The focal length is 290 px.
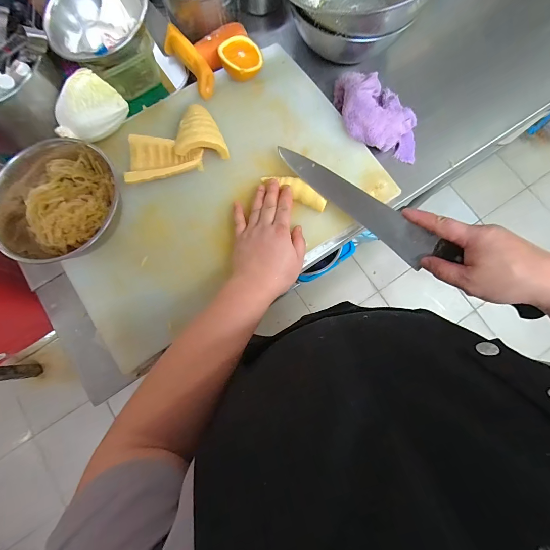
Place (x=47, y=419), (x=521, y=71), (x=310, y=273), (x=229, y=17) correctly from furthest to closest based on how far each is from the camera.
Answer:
(x=47, y=419)
(x=310, y=273)
(x=521, y=71)
(x=229, y=17)

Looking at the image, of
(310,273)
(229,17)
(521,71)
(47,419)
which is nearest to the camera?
(229,17)

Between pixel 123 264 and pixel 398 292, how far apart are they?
1.100 m

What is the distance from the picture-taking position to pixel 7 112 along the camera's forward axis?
42.6 centimetres

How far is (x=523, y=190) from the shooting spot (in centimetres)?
135.7

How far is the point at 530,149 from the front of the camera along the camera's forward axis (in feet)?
4.844

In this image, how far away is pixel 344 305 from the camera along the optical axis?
811mm

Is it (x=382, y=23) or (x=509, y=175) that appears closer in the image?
(x=382, y=23)

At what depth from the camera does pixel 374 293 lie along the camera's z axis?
4.194ft

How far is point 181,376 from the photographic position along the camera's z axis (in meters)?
0.281

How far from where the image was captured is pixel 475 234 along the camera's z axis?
12.36 inches

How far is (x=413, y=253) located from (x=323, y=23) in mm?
362

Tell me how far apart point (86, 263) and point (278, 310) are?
92.8 centimetres

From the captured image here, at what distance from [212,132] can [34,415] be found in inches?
53.80

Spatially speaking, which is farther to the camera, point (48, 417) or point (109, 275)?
point (48, 417)

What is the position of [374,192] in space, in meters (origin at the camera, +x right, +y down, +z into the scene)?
(0.156, -0.129, 0.458)

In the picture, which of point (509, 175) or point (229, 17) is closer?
point (229, 17)

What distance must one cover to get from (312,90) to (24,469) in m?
1.613

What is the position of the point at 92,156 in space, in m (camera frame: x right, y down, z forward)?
(-0.253, -0.164, 0.408)

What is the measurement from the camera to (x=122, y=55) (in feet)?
1.469

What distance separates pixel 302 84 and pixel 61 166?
387mm

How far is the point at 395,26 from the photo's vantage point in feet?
1.446

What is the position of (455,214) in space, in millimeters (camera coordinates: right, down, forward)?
(851, -285, 1382)
